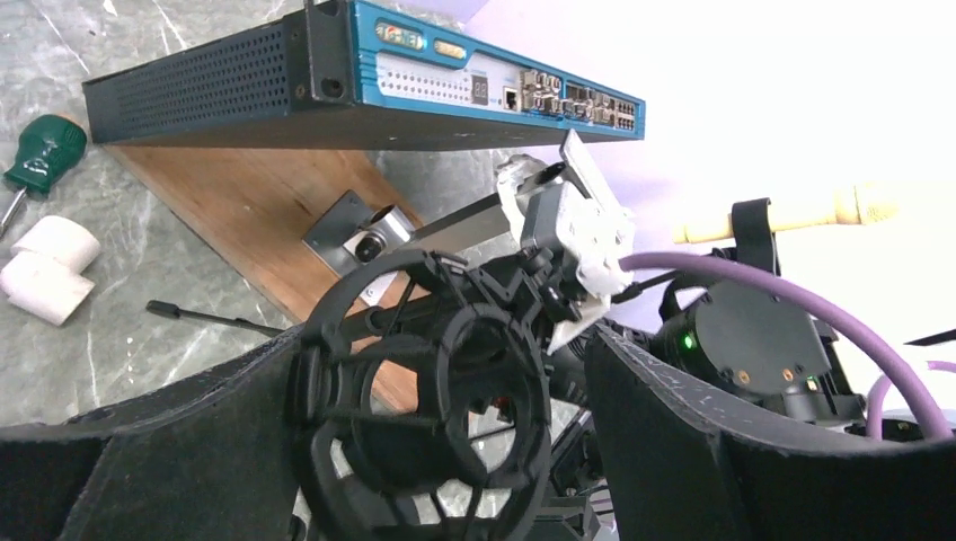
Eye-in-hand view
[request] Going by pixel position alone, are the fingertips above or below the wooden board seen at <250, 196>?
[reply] Below
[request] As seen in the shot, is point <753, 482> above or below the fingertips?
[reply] Below
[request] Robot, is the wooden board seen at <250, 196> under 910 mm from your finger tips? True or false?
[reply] True
